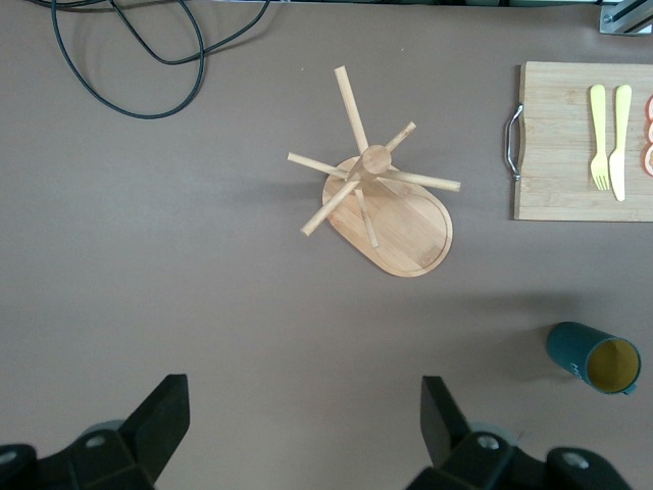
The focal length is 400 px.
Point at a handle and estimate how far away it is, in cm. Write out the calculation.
Position in the image: (597, 92)
Endpoints: (596, 85), (601, 152)
Size in pixels = sqrt((601 - 596)**2 + (152 - 85)**2) = 67 px
Actual size ~ 10.1 cm
Depth = focal length * actual size / size in pixels = 400 * 10.1 / 67 = 60.3 cm
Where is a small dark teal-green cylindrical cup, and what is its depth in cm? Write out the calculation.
Position in the image: (602, 361)
Endpoints: (585, 381), (602, 331)
Size in pixels = sqrt((602 - 585)**2 + (381 - 331)**2) = 53 px
Actual size ~ 7.5 cm
Depth = focal length * actual size / size in pixels = 400 * 7.5 / 53 = 56.6 cm
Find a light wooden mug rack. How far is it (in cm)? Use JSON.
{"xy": [393, 219], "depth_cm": 61.0}
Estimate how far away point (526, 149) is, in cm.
60.1
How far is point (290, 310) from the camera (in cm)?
62.5
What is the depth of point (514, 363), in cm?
64.4
